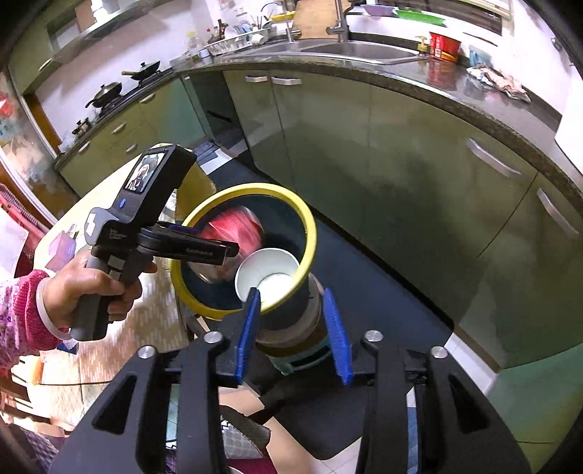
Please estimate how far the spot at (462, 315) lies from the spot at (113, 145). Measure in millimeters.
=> 2397 millimeters.
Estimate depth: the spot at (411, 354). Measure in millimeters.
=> 70 millimeters.
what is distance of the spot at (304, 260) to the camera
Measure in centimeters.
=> 28.6 centimeters.
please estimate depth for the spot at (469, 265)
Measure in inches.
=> 18.8 inches.
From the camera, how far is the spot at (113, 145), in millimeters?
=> 1276 millimeters.
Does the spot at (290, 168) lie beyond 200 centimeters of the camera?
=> No.
